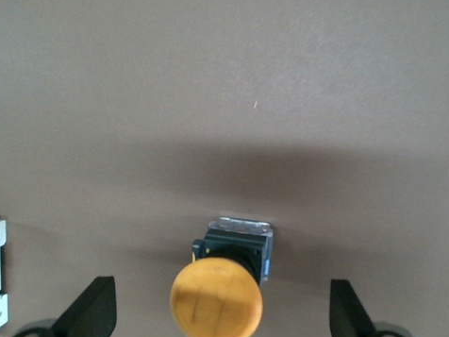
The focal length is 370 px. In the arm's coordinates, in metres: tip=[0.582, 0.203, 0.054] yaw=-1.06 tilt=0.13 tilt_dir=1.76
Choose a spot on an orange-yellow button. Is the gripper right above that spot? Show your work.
Orange-yellow button: at (215, 302)
Spot straight below the gripper: (226, 288)
Offset right in the picture ≈ -0.001 m
Offset up in the picture ≈ 0.003 m
Picture right, in the arm's axes = (cos(yaw), sin(yaw)) = (cos(-1.06), sin(-1.06)) = (0.489, -0.872)
Picture up, in the arm's axes = (-sin(yaw), cos(yaw)) = (0.872, 0.489)
Move = offset right * picture right + offset up * picture up = -0.001 * (0.489, -0.872) + 0.003 * (0.872, 0.489) = (0.002, 0.002) m
Target = tip + move = (0.582, 0.203) + (0.002, 0.002) = (0.584, 0.205) m
Distance to move = sqrt(0.002^2 + 0.002^2) = 0.003 m
Lined up (within 0.02 m)? 0.003 < 0.02, so yes
